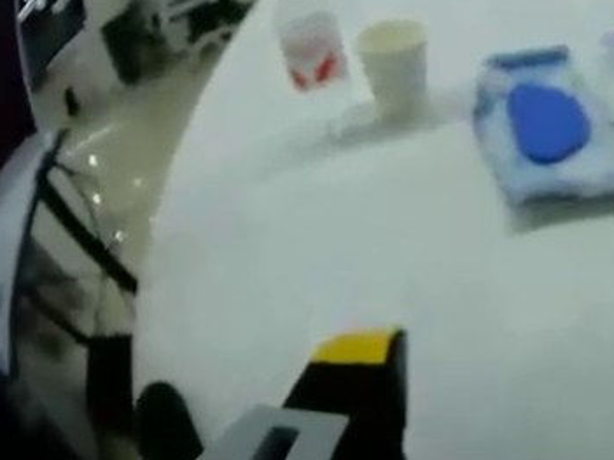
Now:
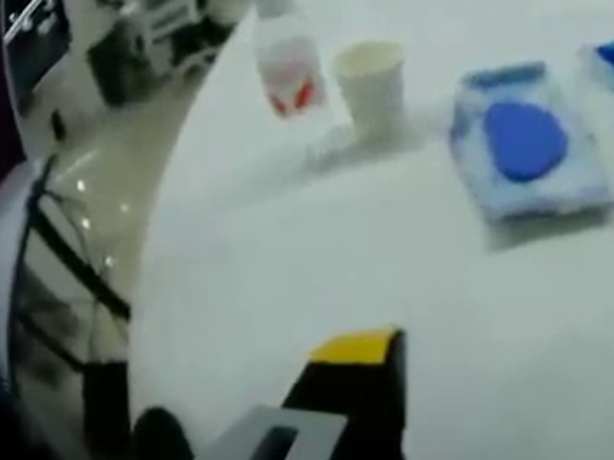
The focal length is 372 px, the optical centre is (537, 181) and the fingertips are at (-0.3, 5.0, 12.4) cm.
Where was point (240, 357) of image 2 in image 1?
[252, 333]
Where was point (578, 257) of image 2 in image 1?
[598, 243]
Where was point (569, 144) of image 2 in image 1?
[591, 129]
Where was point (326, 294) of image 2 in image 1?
[341, 271]
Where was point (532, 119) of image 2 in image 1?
[555, 103]
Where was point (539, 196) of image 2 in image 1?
[561, 180]
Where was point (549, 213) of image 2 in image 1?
[571, 196]
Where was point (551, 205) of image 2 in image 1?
[574, 189]
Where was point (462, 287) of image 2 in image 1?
[481, 269]
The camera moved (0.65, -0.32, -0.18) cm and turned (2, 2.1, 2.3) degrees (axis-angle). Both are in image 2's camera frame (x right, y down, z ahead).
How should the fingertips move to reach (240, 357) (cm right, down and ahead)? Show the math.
Same point in image 1: (252, 333)
Lens distortion: too large to triangulate
Estimated depth ≈ 17.7 cm
Right of the camera ≈ -21.1 cm
Down from the camera ≈ 12.5 cm
Offset = (right, down, depth) - fingertips = (-21.1, 12.5, 17.7) - (-0.3, 5.0, 12.4) = (-20.8, 7.5, 5.3) cm
Is that point where the fingertips would close? no
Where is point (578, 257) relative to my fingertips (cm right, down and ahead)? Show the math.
Same point in image 1: (598, 243)
Lens distortion: small
With the camera's turn undone = (598, 243) rotated by (-2, -2.1, -2.3) degrees = (587, 254)
Shift in x = 587 - 578 = 9 px, too small to triangulate
Estimated depth ≈ 26.8 cm
Right of the camera ≈ 3.0 cm
Down from the camera ≈ 5.7 cm
Offset = (right, down, depth) - fingertips = (3.0, 5.7, 26.8) - (-0.3, 5.0, 12.4) = (3.3, 0.7, 14.4) cm
Is that point where the fingertips would close? no
